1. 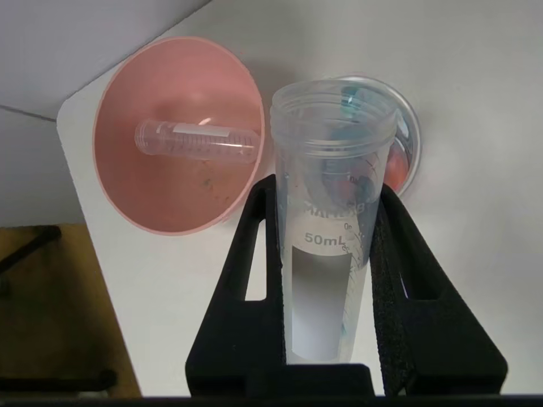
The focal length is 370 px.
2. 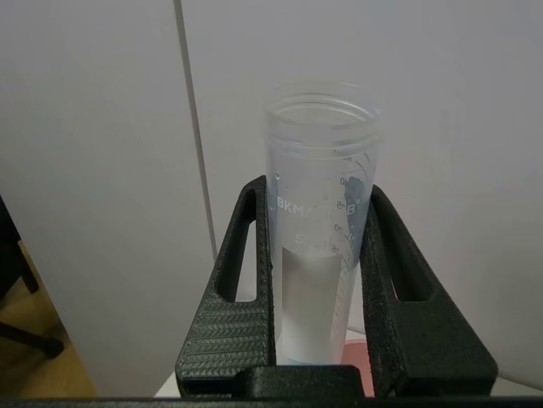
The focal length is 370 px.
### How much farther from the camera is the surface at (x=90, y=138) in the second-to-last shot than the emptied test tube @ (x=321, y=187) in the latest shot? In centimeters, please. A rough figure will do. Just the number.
31

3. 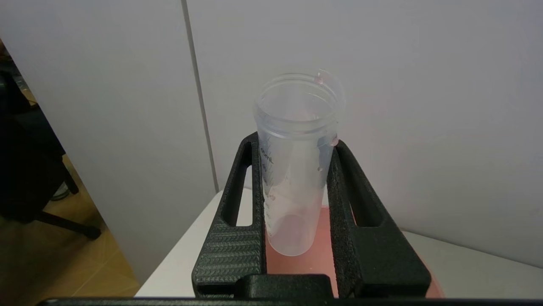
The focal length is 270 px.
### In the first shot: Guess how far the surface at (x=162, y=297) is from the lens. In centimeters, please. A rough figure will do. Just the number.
38

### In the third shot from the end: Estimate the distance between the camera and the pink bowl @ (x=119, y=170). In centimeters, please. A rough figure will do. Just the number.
31

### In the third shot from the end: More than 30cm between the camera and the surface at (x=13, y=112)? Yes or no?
Yes

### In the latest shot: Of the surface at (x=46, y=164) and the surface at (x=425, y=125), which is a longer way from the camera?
surface at (x=46, y=164)

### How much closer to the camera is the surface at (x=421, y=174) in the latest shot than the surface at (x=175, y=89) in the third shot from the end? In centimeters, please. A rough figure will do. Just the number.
5

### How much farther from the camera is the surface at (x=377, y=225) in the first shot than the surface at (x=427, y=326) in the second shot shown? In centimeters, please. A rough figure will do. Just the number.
4

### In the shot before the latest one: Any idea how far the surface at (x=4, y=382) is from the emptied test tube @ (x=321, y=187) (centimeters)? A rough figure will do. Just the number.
146

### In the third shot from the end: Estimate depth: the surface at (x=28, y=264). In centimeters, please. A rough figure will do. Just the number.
147

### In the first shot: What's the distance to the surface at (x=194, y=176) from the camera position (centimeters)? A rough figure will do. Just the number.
34

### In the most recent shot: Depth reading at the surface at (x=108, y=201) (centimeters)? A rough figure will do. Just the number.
62

